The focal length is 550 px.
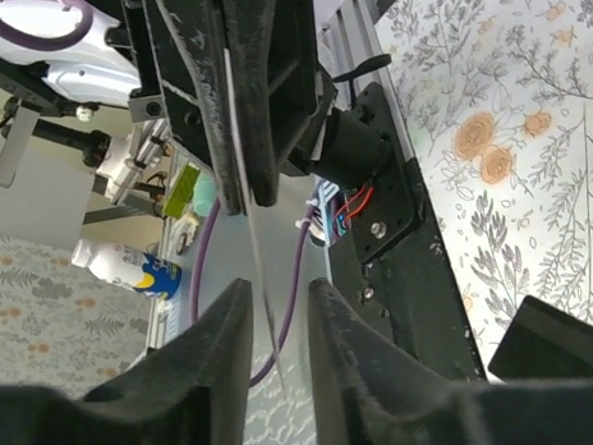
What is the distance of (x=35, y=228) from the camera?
7.185 feet

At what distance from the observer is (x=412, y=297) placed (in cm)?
42.4

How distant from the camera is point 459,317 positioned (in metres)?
0.378

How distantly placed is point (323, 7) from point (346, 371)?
735 millimetres

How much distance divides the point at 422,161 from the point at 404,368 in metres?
0.411

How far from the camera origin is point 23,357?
6.556 ft

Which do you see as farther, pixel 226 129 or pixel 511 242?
pixel 511 242

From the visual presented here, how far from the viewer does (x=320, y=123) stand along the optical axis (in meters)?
0.461

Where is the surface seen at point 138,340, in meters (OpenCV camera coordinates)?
(-0.640, 0.478, 2.223)

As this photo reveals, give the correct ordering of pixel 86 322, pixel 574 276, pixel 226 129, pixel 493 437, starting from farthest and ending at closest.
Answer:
pixel 86 322 > pixel 574 276 > pixel 226 129 > pixel 493 437

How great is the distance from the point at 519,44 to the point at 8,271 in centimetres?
210.8

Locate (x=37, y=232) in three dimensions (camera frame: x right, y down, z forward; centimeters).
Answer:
(-104.1, 3.8, 218.8)

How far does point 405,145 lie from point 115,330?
1.948 meters

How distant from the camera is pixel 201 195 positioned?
86.3cm

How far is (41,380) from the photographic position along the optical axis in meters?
2.004

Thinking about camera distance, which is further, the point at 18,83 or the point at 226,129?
the point at 18,83

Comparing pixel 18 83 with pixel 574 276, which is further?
pixel 18 83

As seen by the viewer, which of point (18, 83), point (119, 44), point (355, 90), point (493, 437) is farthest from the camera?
point (355, 90)

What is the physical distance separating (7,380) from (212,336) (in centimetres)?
218.5

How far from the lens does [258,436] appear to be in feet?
1.716

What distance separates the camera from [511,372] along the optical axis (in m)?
0.332

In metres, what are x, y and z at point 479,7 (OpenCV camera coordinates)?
(0.161, -0.190, 0.487)

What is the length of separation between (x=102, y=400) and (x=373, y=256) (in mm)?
416
